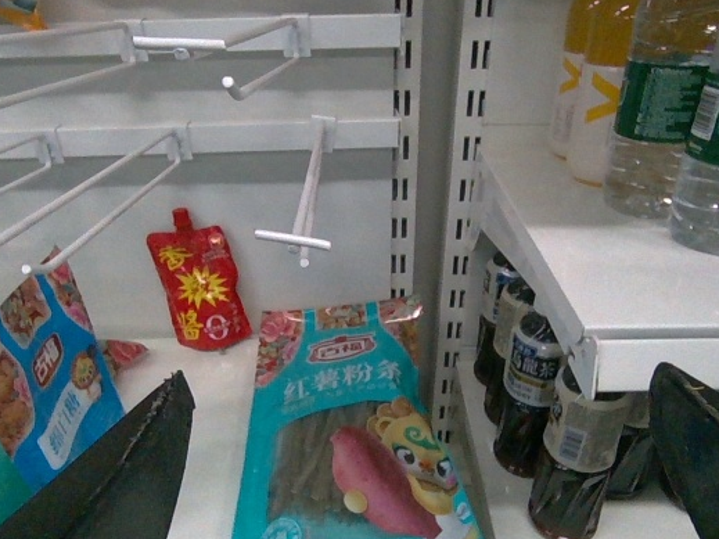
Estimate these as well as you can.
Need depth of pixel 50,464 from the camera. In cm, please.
39.2

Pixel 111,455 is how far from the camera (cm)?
7.7

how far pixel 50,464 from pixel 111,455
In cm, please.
38.2

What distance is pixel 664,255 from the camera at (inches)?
15.0

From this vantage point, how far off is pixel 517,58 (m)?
0.568

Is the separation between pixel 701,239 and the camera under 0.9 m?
yes

